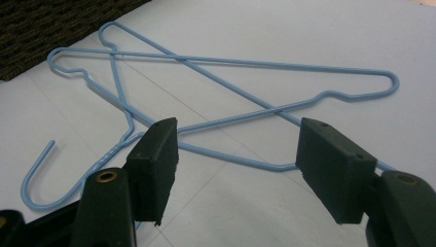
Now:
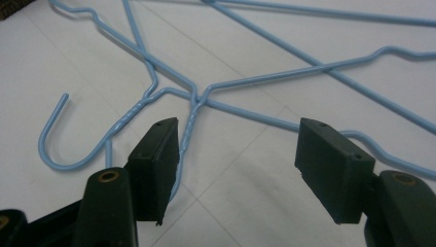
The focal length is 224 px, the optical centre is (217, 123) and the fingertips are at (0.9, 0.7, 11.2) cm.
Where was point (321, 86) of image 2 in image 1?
[273, 126]
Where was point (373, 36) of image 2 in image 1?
[315, 83]
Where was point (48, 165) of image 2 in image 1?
[28, 205]
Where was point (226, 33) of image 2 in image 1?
[195, 85]
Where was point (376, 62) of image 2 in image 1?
[319, 104]
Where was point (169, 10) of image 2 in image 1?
[148, 68]
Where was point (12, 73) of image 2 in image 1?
[9, 125]
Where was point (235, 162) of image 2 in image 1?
[197, 195]
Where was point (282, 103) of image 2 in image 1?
[239, 142]
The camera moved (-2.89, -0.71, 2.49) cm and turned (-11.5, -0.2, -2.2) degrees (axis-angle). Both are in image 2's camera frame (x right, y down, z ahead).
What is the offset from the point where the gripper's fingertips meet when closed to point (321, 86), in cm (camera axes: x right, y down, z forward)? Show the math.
Same point in image 1: (273, 126)
Lens distortion: small
Corrected for the turn = (273, 126) rotated by (11.5, 0.2, 2.2) degrees = (275, 83)
Shift in x = 275 - 321 = -46 px
Pixels from centre = 275 - 217 = 58 px
Depth = (focal length * move right - pixels from centre * move ahead) / shift = (224 * (-2.89) - 58 * 2.49) / (-46) = (-647.36 - 144.42) / (-46) = -791.78 / (-46) = 17.2 cm
Right of the camera = (x - centre x) * depth / focal length = (321 - 217) * 17.2 / 224 = 8.0 cm
Down from the camera = (y - centre y) * depth / focal length = (86 - 123) * 17.2 / 224 = -2.8 cm
Offset = (right, down, depth) - fingertips = (8.0, -2.8, 17.2) - (0.9, 0.7, 11.2) = (7.1, -3.5, 6.0) cm
Between the fingers? no
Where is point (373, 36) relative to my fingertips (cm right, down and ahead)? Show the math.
Same point in image 1: (315, 83)
Lens distortion: small
Corrected for the turn = (315, 83) rotated by (11.5, 0.2, 2.2) degrees = (324, 38)
Shift in x = 324 - 373 = -49 px
Pixels from centre = 324 - 217 = 107 px
Depth = (focal length * move right - pixels from centre * move ahead) / shift = (224 * (-2.89) - 107 * 2.49) / (-49) = (-647.36 - 266.43) / (-49) = -913.79 / (-49) = 18.6 cm
Right of the camera ≈ 13.1 cm
Down from the camera ≈ -7.3 cm
Offset = (right, down, depth) - fingertips = (13.1, -7.3, 18.6) - (0.9, 0.7, 11.2) = (12.2, -8.0, 7.4) cm
Between the fingers? no
